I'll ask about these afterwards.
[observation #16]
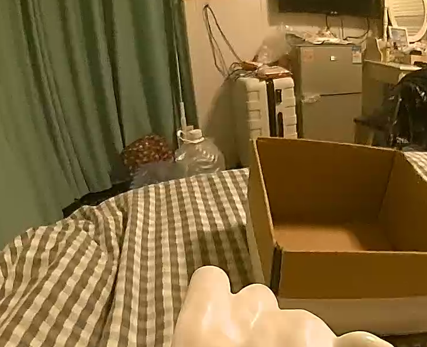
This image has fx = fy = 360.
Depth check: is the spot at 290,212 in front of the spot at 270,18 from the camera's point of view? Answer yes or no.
Yes
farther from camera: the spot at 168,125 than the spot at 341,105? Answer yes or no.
Yes
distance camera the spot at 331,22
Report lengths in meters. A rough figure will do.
2.2 m
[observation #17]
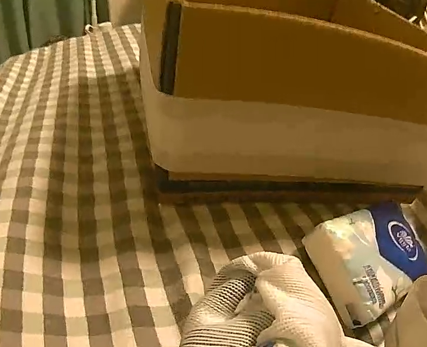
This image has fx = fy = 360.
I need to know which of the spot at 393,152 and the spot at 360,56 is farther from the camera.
The spot at 393,152
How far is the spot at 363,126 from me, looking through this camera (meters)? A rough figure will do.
0.2 m
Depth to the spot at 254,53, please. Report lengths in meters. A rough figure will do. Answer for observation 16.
2.2 m
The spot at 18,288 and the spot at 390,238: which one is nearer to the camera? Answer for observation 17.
The spot at 18,288
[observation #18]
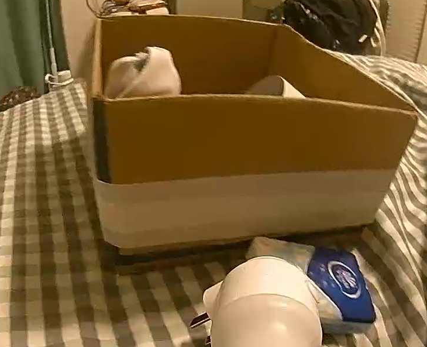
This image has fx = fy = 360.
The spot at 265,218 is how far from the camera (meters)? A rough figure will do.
0.2 m
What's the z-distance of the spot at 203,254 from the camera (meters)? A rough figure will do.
0.2 m
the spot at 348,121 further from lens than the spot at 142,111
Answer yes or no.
Yes
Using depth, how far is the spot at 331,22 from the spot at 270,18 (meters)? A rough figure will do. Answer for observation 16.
0.4 m
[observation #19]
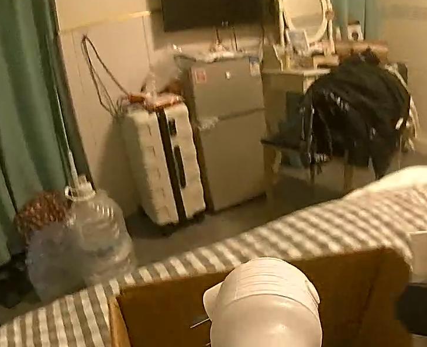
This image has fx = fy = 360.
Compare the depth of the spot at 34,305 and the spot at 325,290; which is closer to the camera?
The spot at 325,290
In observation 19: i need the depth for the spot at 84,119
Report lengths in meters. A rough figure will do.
1.9 m
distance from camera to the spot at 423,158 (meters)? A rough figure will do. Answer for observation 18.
0.3 m
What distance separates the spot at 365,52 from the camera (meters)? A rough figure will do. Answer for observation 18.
1.4 m
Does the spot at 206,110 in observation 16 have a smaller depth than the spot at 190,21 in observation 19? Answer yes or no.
No
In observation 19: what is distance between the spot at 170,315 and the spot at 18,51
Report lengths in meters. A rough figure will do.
2.0 m
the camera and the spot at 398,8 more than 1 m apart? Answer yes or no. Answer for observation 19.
Yes
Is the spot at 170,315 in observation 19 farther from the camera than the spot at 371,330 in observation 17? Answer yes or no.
Yes
